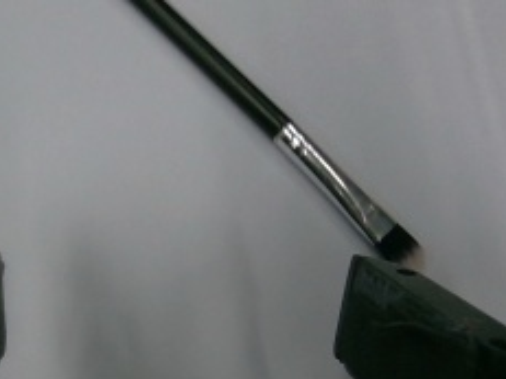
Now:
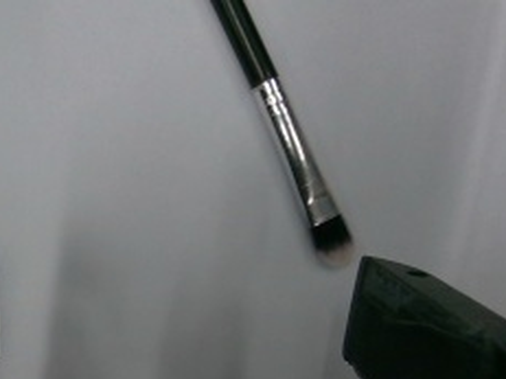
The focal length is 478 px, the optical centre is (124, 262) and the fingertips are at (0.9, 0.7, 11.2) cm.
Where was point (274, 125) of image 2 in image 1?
[304, 163]
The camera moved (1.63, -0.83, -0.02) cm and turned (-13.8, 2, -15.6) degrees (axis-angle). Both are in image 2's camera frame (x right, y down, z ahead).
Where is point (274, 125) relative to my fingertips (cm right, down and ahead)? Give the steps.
Same point in image 1: (304, 163)
Lens distortion: small
Corrected for the turn = (304, 163) rotated by (13.8, -2, 15.6) degrees = (334, 93)
Shift in x = 334 - 274 = 60 px
Pixels from centre = 334 - 124 = 210 px
Depth = (focal length · move right - pixels from centre · move ahead) / shift = (478 · 1.63 - 210 · (-0.02)) / 60 = (779.14 - (-4.2)) / 60 = 783.34 / 60 = 13.1 cm
Right of the camera = (x - centre x) · depth / focal length = (274 - 124) · 13.1 / 478 = 4.1 cm
Down from the camera = (y - centre y) · depth / focal length = (125 - 262) · 13.1 / 478 = -3.8 cm
Offset = (right, down, depth) - fingertips = (4.1, -3.8, 13.1) - (0.9, 0.7, 11.2) = (3.2, -4.5, 1.9) cm
Between the fingers? no
